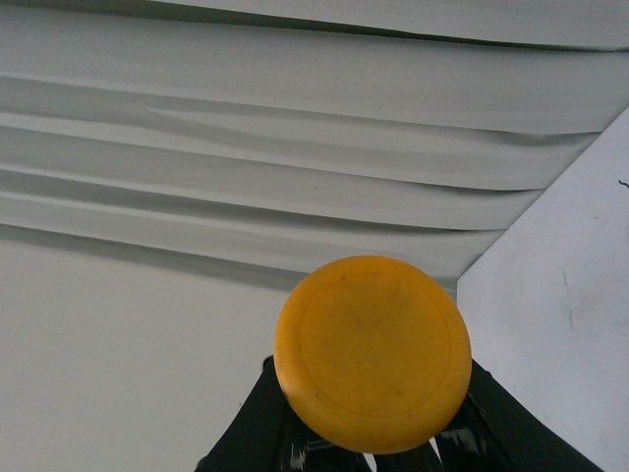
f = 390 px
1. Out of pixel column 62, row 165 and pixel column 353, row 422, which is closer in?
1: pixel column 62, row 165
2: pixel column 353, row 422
2
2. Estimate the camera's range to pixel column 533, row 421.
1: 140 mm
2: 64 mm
2
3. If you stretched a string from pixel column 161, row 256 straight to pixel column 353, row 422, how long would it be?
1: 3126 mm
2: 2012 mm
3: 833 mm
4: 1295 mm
3
